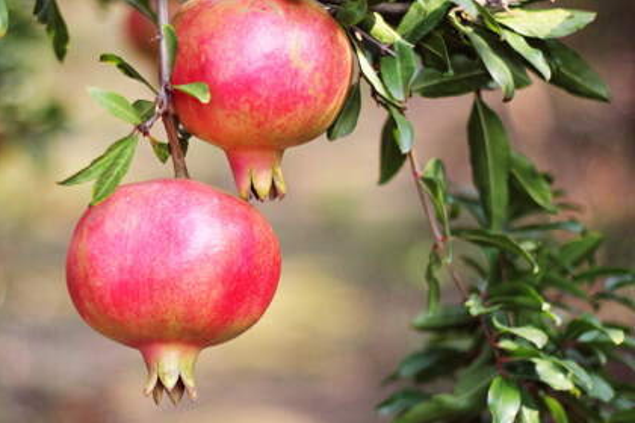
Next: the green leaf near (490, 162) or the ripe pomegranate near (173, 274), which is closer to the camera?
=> the ripe pomegranate
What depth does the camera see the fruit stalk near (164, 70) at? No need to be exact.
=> 48 centimeters
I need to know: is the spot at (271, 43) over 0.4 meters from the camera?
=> yep
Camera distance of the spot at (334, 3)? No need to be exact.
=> 52 centimeters
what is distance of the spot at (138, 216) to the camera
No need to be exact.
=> 48 centimeters
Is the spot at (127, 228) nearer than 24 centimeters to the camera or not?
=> nope
